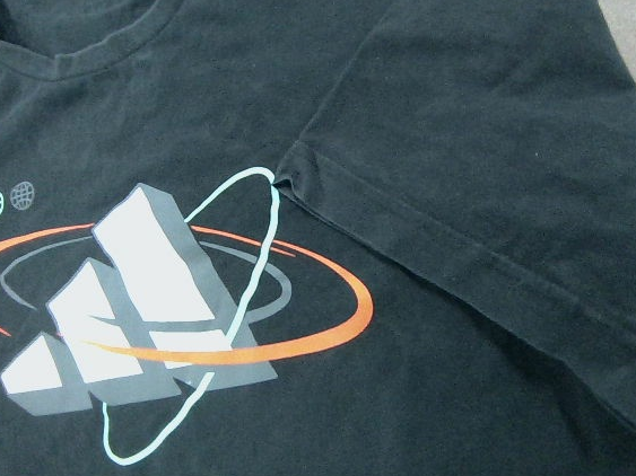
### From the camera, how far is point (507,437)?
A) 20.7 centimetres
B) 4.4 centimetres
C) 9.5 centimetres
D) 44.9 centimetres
A

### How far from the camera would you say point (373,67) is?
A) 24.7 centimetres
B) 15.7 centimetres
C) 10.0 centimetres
A

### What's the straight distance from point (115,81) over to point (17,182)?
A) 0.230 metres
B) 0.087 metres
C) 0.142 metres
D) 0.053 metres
B

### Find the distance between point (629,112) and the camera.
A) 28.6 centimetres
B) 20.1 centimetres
B

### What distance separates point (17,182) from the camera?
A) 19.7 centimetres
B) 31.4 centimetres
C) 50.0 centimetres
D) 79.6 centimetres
B

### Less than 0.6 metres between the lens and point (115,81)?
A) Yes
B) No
A

